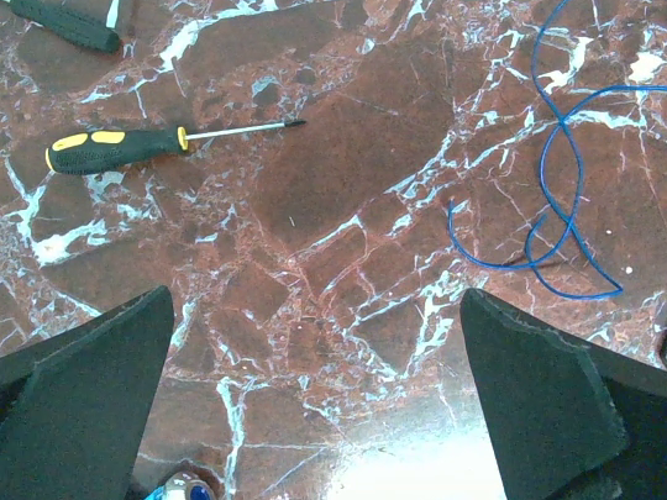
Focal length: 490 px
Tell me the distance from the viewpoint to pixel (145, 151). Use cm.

Roughly 28.6 cm

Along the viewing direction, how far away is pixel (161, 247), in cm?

Roughly 30.0 cm

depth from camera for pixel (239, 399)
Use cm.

Roughly 29.4 cm

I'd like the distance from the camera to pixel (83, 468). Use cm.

Roughly 9.7 cm

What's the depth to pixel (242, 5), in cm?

Roughly 30.3 cm

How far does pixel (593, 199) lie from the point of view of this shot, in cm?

Roughly 28.8 cm

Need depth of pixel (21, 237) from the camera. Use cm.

Roughly 30.5 cm

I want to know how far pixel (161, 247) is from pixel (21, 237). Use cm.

Roughly 9.5 cm

